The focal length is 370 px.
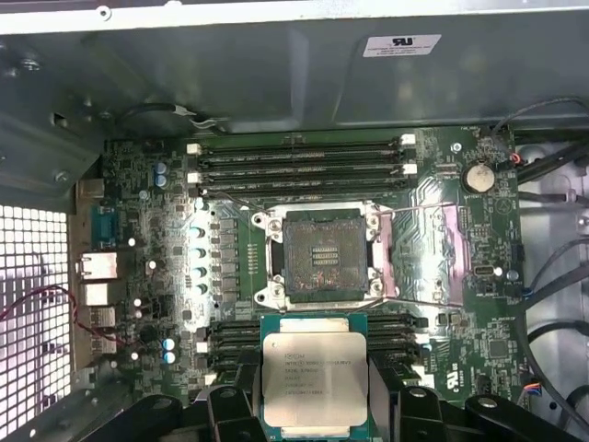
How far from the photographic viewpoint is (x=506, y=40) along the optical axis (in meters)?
0.146

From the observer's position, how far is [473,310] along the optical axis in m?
0.261

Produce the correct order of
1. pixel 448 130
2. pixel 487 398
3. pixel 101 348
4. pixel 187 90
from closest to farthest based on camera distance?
pixel 487 398 → pixel 187 90 → pixel 101 348 → pixel 448 130

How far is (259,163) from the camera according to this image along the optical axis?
0.264 m

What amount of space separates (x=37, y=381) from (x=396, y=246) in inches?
9.21

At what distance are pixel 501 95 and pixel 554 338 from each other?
18.7cm

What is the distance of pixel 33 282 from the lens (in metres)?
0.196

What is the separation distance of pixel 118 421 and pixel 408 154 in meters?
0.222

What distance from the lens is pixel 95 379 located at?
23.7 cm

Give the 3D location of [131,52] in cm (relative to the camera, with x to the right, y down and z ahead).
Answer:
(-6.2, -6.6, 13.7)

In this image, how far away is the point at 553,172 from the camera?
0.924 feet

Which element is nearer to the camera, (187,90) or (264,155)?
(187,90)

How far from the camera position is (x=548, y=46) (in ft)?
0.493

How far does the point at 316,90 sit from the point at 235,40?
0.070 m

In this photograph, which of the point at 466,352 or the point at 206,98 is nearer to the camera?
the point at 206,98

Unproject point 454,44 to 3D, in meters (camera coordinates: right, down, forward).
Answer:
(0.069, -0.078, 0.156)

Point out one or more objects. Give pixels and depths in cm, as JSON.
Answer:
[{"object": "cpu", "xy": [315, 373], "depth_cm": 14.5}, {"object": "green motherboard", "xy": [148, 231], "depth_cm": 26.5}, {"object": "socket", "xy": [322, 255], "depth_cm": 26.0}]

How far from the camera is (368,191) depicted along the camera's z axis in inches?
10.32
